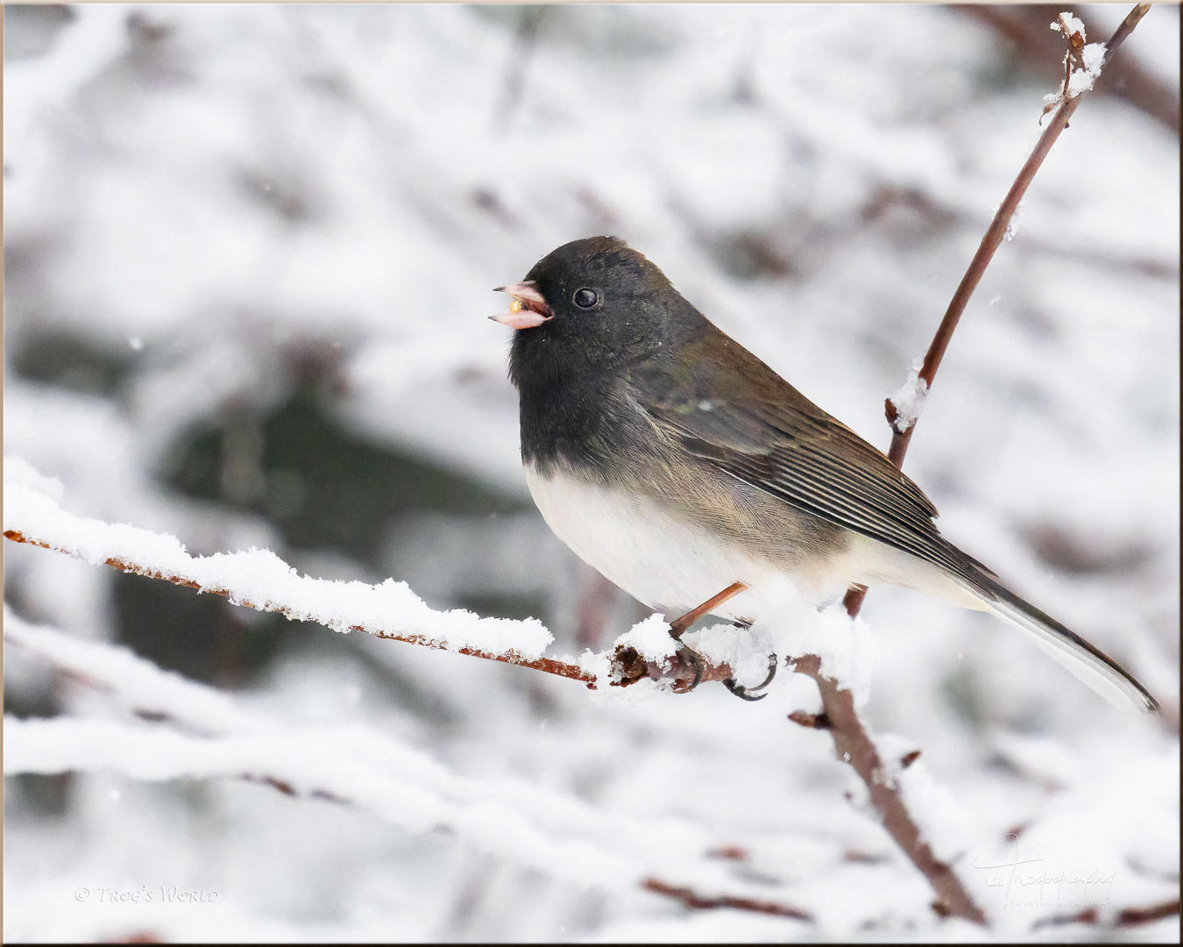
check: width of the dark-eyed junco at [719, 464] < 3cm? No
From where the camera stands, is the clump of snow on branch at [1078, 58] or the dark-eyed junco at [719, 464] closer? The clump of snow on branch
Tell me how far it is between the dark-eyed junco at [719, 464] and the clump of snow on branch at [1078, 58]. 10.3cm
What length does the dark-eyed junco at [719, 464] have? 15.2cm
